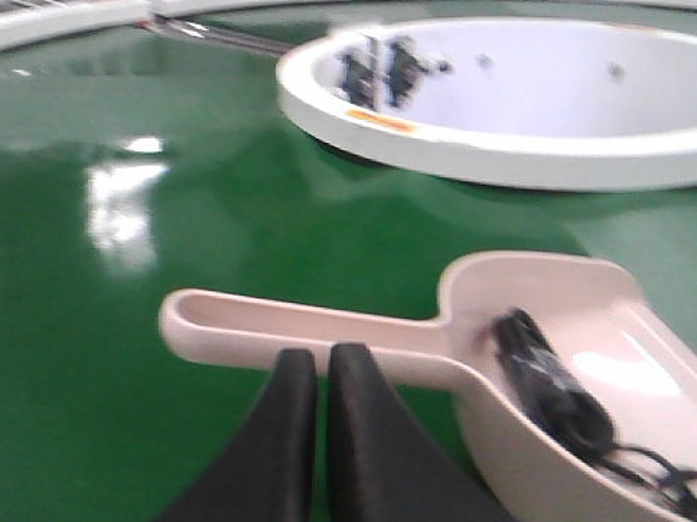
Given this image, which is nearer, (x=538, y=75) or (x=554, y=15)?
(x=538, y=75)

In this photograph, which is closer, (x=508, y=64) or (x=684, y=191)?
(x=684, y=191)

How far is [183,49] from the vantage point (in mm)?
1091

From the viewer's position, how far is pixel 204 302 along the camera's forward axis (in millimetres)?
284

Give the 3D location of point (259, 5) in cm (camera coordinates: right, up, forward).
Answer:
(-18.8, 53.8, 146.2)

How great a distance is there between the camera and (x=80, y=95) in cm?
86.1

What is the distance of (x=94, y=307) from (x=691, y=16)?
136.2 cm

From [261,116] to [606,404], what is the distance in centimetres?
53.0

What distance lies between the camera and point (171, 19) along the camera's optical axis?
4.313 ft

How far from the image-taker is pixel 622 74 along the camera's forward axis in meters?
1.07

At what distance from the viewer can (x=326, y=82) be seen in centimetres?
91.2

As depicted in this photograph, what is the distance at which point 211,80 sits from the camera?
3.068 ft

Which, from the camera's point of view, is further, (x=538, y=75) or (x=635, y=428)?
(x=538, y=75)

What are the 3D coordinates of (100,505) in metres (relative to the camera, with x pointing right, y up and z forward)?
(-0.106, -0.105, 0.311)

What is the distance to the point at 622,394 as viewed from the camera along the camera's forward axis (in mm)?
382

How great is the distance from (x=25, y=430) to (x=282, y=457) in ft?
1.03

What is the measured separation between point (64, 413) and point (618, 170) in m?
0.47

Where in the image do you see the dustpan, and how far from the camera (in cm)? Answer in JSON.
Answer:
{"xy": [312, 328], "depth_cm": 29.5}
